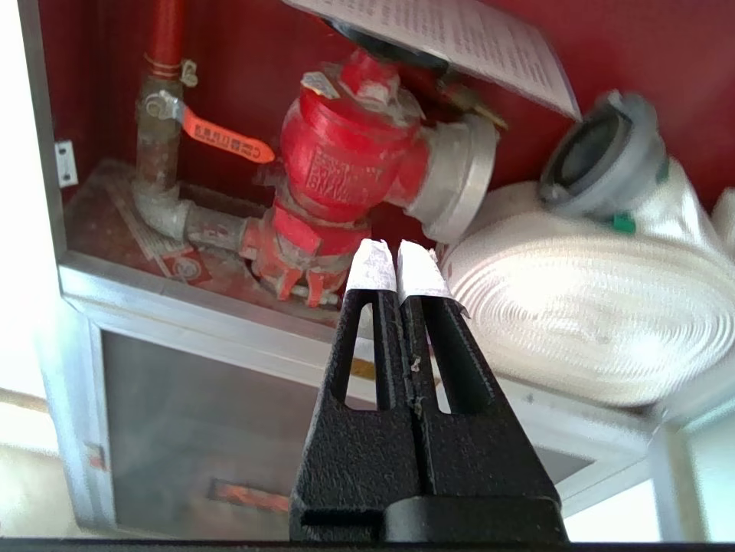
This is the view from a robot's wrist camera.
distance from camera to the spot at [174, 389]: 0.539 metres
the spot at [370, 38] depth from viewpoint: 0.329 metres
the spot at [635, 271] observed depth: 0.430 metres
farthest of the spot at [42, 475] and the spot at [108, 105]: the spot at [42, 475]
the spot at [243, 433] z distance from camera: 0.606 metres
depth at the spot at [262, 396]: 0.538 metres
